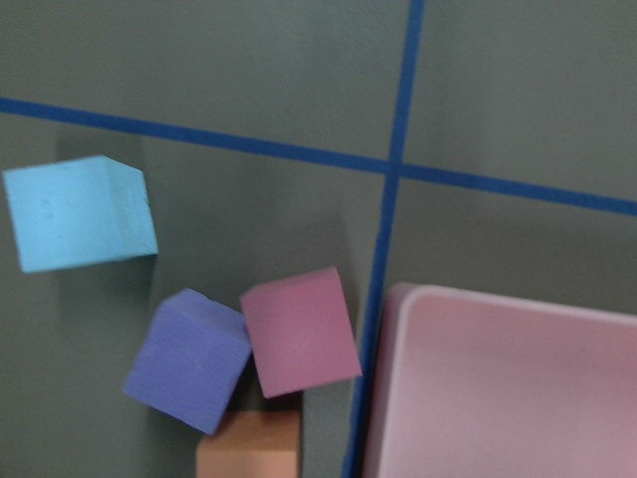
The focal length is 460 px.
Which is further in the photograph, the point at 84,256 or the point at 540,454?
the point at 540,454

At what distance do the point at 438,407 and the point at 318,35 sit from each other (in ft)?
0.911

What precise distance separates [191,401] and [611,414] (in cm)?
29.4

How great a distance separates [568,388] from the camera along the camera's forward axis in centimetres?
32.9

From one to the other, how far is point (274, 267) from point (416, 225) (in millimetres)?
106

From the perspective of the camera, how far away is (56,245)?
26.8cm

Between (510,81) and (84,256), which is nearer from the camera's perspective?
(84,256)

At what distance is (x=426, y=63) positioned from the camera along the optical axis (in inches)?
12.77

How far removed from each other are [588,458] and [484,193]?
20.6 centimetres

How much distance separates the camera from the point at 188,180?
0.325 m

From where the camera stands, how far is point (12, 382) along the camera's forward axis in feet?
1.071

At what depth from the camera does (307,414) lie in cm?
32.9

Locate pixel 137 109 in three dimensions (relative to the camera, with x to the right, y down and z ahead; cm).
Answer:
(-12.7, -9.0, 32.3)

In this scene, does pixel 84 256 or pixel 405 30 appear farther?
pixel 405 30

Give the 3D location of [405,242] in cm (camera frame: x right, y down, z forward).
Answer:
(6.2, 0.4, 32.8)

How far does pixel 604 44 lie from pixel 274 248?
27.7 cm

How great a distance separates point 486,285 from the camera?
0.329m

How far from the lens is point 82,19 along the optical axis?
1.049 feet

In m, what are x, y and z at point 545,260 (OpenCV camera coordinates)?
(0.163, 0.017, 0.329)

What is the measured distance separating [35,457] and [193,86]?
289 millimetres

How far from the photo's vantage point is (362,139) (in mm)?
325
